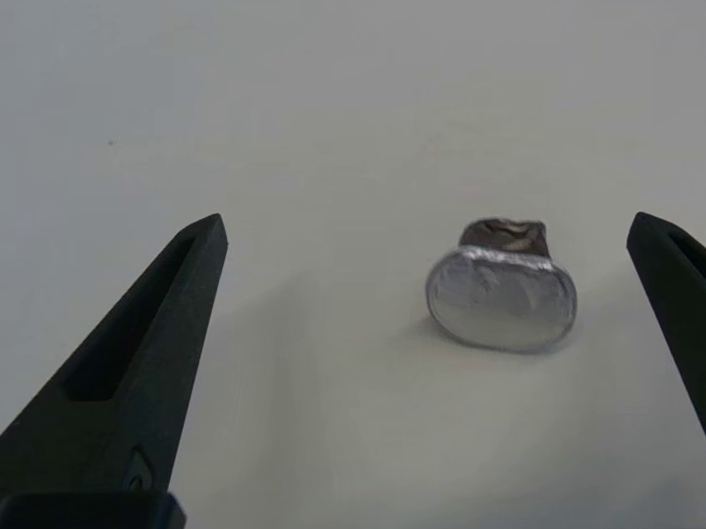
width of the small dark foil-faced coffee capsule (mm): 34
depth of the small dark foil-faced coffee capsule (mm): 127
